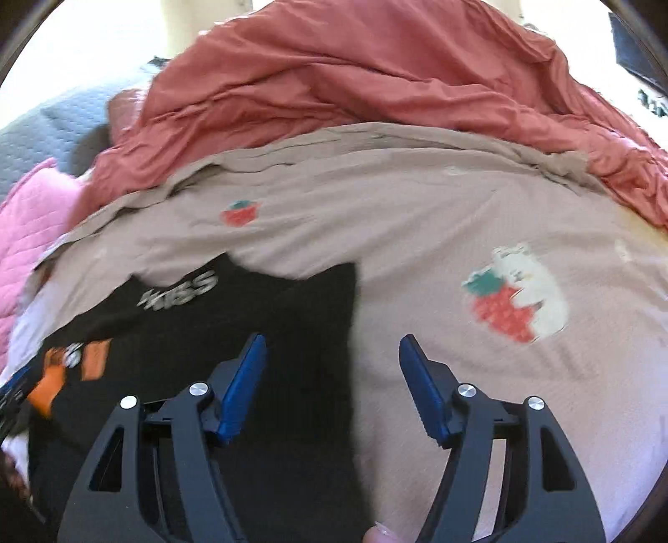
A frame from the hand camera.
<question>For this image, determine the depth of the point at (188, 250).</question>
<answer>Close to 265 millimeters.</answer>
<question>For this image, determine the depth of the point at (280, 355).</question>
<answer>Close to 157 millimeters.</answer>
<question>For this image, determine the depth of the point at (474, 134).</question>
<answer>Close to 309 millimeters.</answer>
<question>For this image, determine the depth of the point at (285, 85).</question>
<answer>Close to 368 millimeters.</answer>
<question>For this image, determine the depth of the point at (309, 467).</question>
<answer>Close to 109 millimeters.</answer>
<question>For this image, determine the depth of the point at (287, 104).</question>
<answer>Close to 384 millimeters.</answer>
